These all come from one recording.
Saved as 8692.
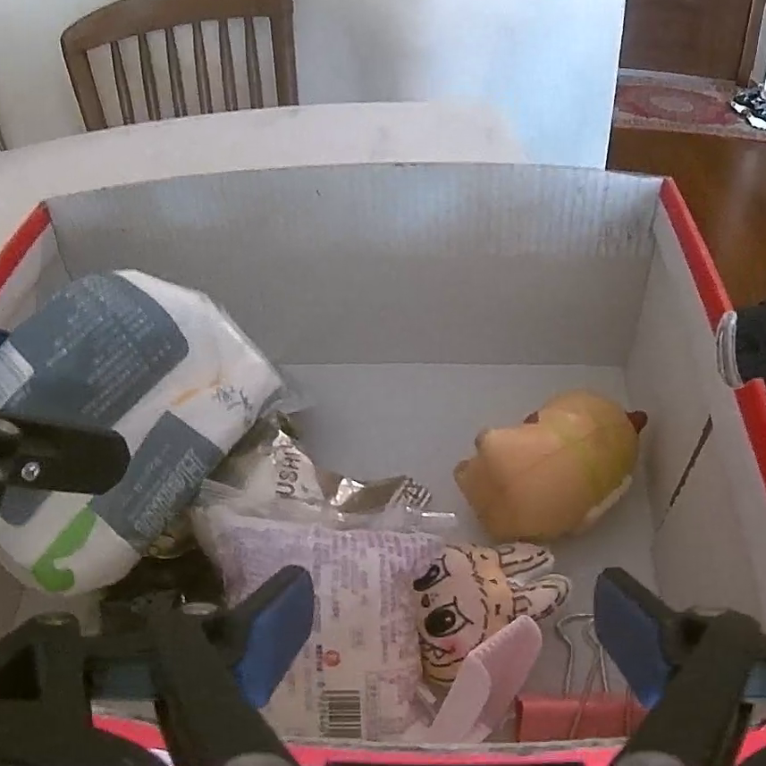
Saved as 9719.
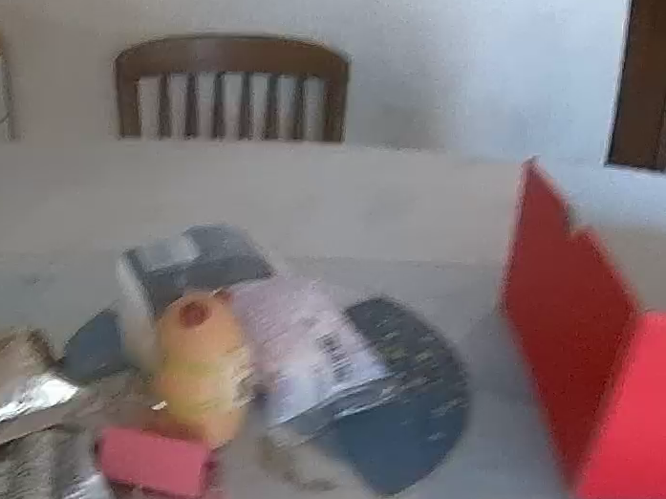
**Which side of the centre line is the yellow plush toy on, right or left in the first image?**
right

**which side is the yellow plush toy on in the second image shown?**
left

